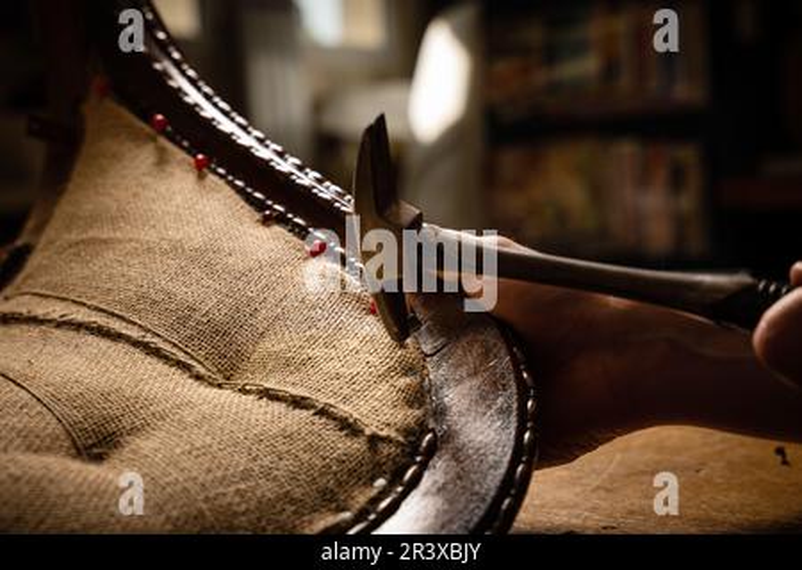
**Question:** Is the point at (113, 93) at less than 70 in from the camera?
**Answer:** Yes

**Question:** How far into the scene is the hammer head, counting from the camera? (Unit: inches)
**Answer:** 28.6 in

**Question:** Give the depth of the hammer relative to the camera. (Unit: inches)
**Answer:** 27.7 in

**Question:** From this vantage point, how far off is the hammer handle at pixel (638, 282)? (Unit: inches)
**Answer:** 26.8 in

**Question:** Estimate the camera's range to the point at (250, 485). (Unit: inches)
**Answer:** 26.7 in

